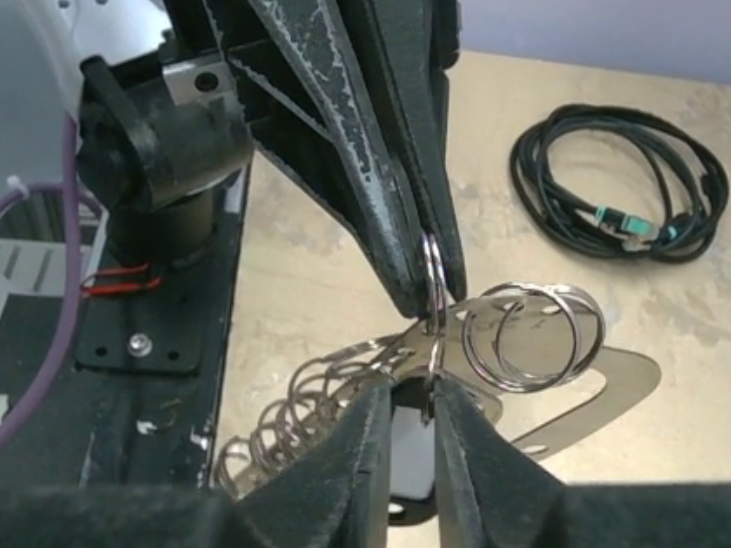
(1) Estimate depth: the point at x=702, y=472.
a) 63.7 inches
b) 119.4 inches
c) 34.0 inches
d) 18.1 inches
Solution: d
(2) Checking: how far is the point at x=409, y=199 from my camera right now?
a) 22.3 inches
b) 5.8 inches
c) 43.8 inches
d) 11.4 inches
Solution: b
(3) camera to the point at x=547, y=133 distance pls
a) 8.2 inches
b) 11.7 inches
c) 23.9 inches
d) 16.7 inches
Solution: c
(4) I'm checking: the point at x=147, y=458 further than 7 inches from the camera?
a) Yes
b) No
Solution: a
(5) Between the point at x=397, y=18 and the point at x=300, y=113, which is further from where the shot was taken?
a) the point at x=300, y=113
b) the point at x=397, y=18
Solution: a
